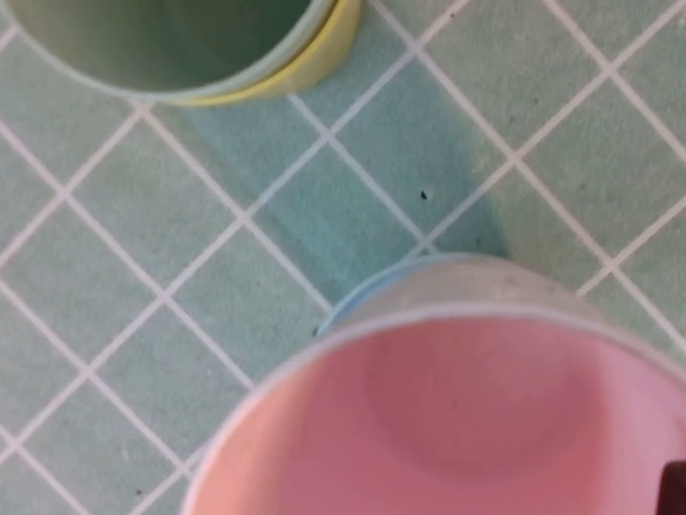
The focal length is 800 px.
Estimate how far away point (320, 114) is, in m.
0.269
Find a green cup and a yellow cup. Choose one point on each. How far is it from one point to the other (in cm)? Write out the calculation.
Green cup: pixel (173, 36), depth ~ 25.8 cm
Yellow cup: pixel (293, 73), depth ~ 19.4 cm
Gap in the image plane ~ 5.5 cm
Depth gap = 25.8 - 19.4 = 6.4 cm
Straight-line distance = sqrt(gap in the image plane**2 + depth gap**2) = sqrt(5.5**2 + 6.4**2) = 8.4 cm
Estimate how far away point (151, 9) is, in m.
0.250
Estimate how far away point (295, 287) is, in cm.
27.8
